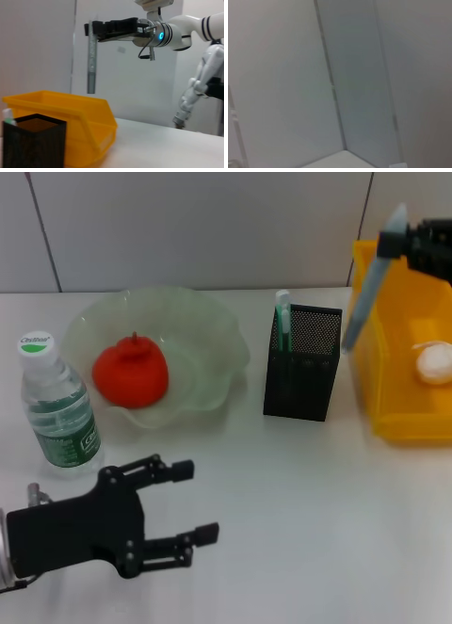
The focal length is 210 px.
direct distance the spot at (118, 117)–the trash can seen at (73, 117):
17.7 inches
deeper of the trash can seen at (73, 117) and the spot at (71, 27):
The spot at (71, 27)
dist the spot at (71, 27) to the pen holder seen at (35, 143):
24.1 inches
